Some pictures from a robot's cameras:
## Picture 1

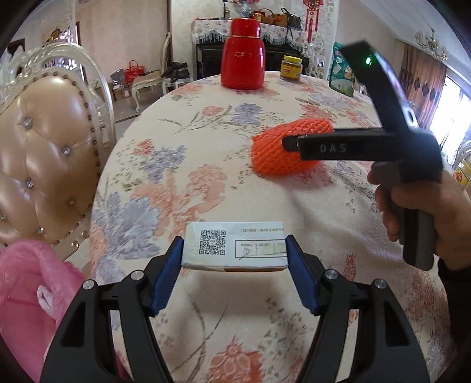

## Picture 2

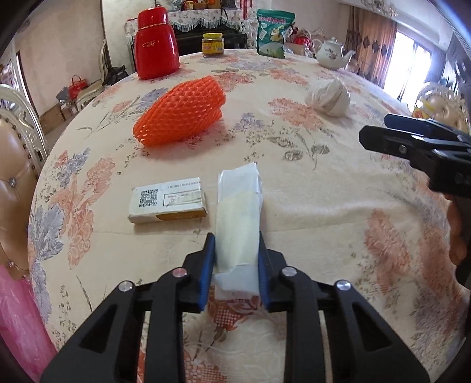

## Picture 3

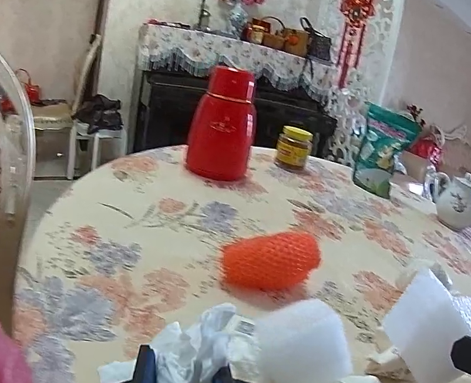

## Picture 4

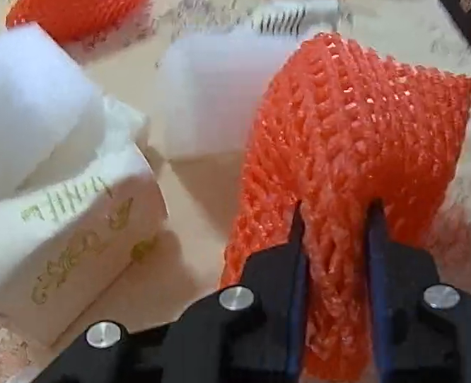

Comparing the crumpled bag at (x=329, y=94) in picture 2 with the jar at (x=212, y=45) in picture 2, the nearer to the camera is the crumpled bag.
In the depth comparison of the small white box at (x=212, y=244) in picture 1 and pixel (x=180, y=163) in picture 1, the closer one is the small white box at (x=212, y=244) in picture 1.
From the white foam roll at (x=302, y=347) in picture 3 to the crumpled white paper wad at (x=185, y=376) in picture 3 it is 160mm.
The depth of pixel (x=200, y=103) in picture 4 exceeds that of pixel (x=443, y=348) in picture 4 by 102mm.
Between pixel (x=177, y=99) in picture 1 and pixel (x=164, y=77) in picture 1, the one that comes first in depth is pixel (x=177, y=99) in picture 1.
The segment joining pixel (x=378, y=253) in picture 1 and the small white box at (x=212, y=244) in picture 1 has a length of 194mm.
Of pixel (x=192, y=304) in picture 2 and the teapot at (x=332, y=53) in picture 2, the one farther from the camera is the teapot at (x=332, y=53) in picture 2.
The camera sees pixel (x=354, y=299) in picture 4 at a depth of 108mm.
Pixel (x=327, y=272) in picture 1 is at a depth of 71mm.
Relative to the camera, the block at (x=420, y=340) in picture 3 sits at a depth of 182mm.
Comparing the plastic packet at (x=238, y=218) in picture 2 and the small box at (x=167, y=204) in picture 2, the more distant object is the small box.
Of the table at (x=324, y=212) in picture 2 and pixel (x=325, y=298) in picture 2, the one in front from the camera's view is pixel (x=325, y=298) in picture 2.
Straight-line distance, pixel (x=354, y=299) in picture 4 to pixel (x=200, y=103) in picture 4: 100mm.
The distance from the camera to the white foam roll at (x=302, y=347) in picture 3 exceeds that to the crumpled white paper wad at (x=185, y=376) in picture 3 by 136mm.
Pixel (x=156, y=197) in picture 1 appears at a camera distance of 201mm.
